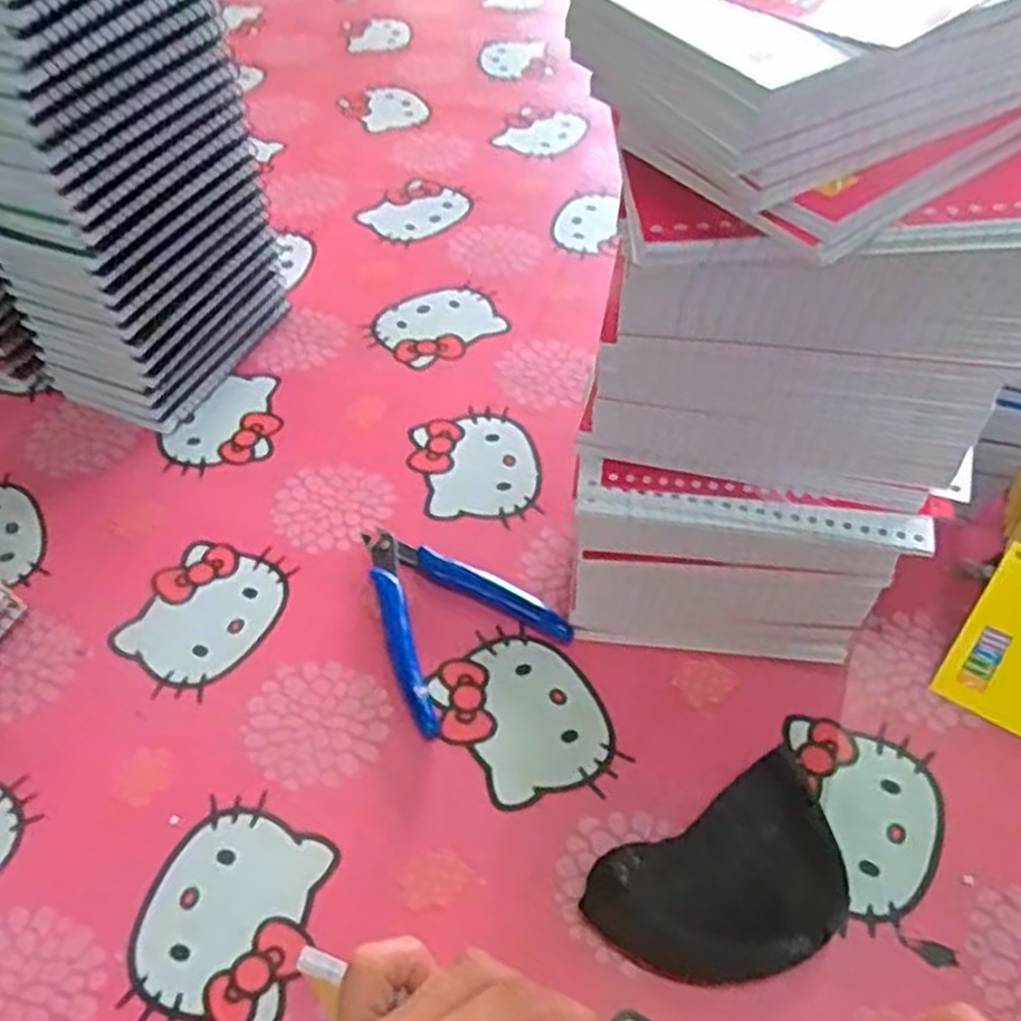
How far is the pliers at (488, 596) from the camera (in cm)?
44.5
